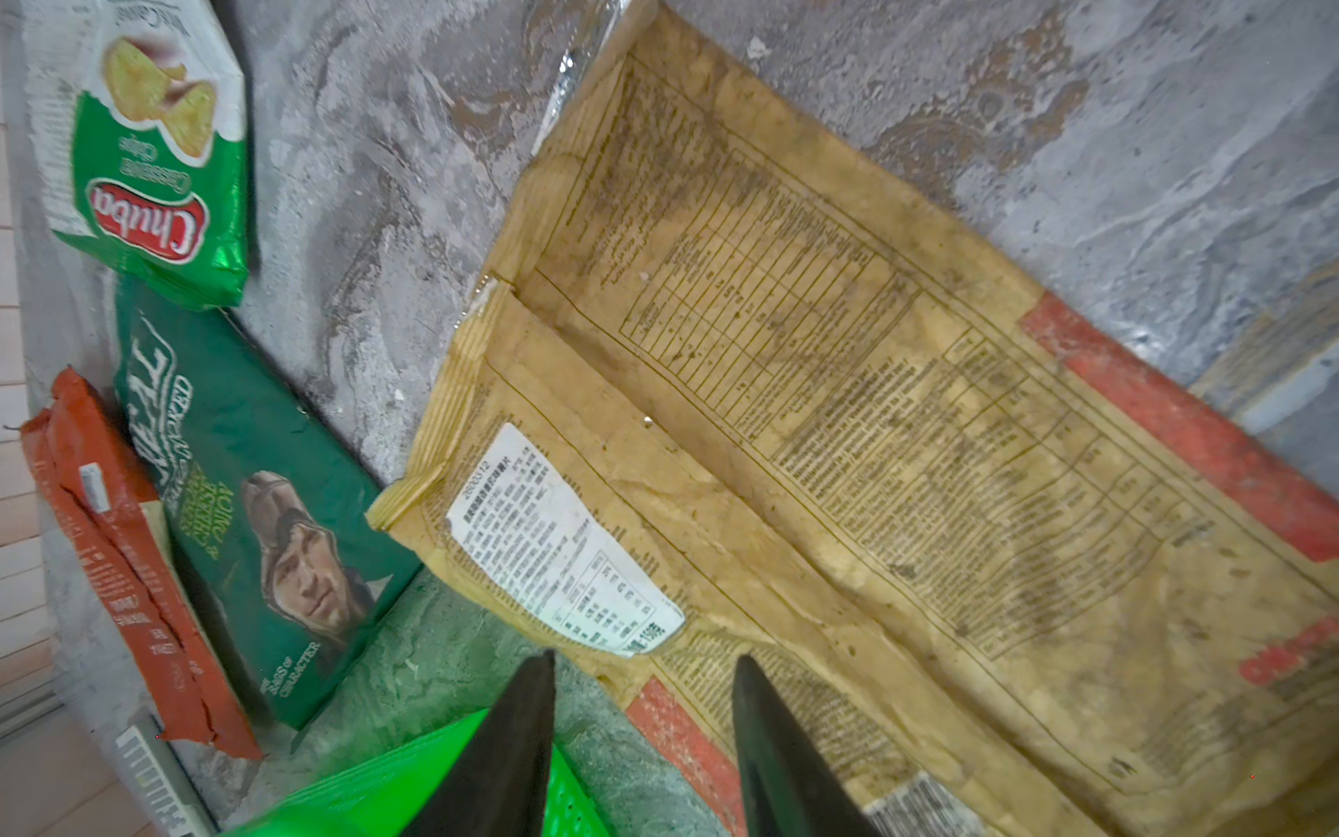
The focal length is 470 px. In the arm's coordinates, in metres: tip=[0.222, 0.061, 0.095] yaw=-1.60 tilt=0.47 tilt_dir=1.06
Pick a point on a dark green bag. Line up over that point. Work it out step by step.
Dark green bag: at (295, 579)
Where the gripper would land: (732, 525)
Gap right in the picture ≈ -0.256 m
Gap up in the picture ≈ -0.087 m
Picture right, in the arm's axes = (cos(yaw), sin(yaw)) = (cos(-1.60), sin(-1.60)) = (-0.029, -1.000)
Picture up, in the arm's axes = (-sin(yaw), cos(yaw)) = (1.000, -0.029)
Move = gap right × picture right + gap up × picture up = -0.256 × (-0.029, -1.000) + (-0.087) × (1.000, -0.029) = (-0.080, 0.259) m
Goal = tip + move = (0.222, 0.061) + (-0.080, 0.259) = (0.142, 0.320) m
Length of the move = √((-0.080)² + 0.259²) = 0.271 m
Already lined up (within 0.02 m)? 0.271 ≥ 0.02, so no
